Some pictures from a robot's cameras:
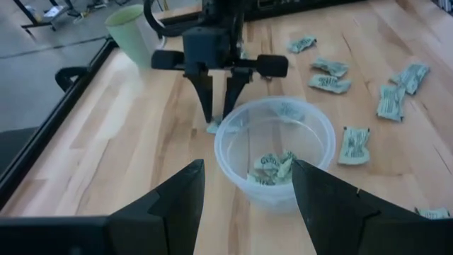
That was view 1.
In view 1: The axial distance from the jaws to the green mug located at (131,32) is 379 mm.
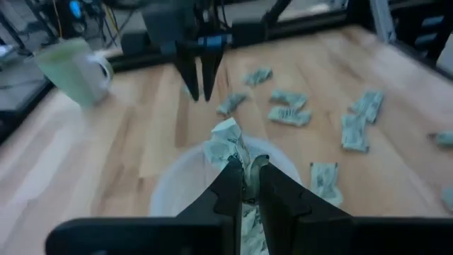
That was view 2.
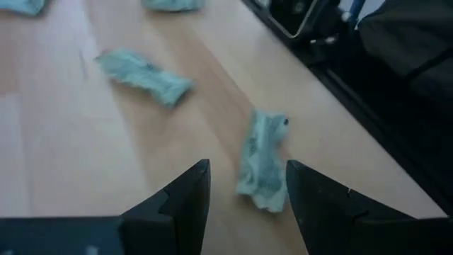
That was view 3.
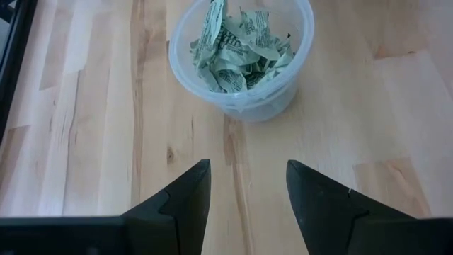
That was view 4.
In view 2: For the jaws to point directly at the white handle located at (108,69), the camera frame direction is up.
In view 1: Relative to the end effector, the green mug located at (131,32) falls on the left.
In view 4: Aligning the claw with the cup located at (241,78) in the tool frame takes 1 mm to the left and 34 mm up.
